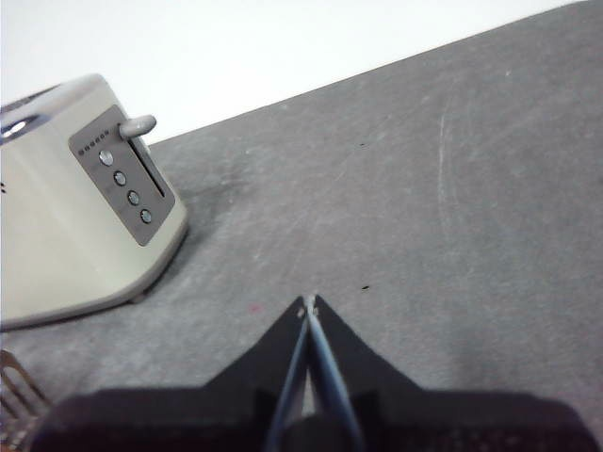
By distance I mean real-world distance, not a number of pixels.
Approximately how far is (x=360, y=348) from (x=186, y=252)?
0.37 metres

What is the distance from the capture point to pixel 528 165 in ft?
1.17

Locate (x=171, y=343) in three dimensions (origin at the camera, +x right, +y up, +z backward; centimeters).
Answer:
(-10.8, -9.3, -33.4)

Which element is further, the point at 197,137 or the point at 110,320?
the point at 197,137

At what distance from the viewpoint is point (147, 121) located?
14.86 inches

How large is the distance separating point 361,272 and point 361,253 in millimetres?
22

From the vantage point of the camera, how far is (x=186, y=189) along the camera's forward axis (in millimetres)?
583

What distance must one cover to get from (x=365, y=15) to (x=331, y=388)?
27.49 inches

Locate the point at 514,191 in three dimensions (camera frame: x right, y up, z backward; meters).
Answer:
(0.161, 0.026, -0.334)

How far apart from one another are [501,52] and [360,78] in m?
0.22

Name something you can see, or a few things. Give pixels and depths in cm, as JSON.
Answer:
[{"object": "rack", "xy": [19, 390], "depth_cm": 34.4}]

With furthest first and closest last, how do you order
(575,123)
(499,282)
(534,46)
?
1. (534,46)
2. (575,123)
3. (499,282)

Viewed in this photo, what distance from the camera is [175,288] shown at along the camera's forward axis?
1.291 ft

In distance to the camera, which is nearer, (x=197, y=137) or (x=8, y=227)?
(x=8, y=227)

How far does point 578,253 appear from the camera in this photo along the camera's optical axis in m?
0.27

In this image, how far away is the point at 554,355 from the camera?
8.63 inches

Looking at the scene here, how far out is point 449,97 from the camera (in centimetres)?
52.1

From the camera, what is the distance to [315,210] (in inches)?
16.49
